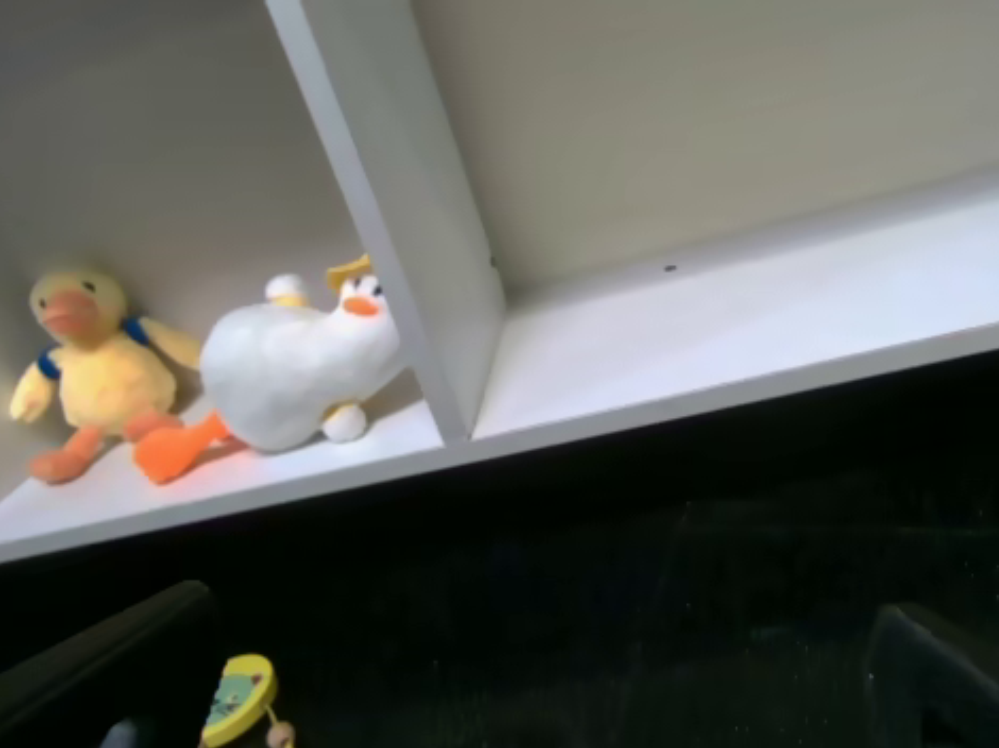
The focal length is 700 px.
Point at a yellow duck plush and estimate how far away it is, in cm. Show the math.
Location: (111, 372)
Edge pixels: (88, 466), (121, 289)
Span in pixels = sqrt((121 - 88)^2 + (466 - 289)^2) = 180 px
True span: about 11.3 cm
Distance from the camera = focal length * true span / span in pixels = 700 * 11.3 / 180 = 43.9 cm
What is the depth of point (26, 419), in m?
0.431
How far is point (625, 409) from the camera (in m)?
0.309
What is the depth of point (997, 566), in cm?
28.5
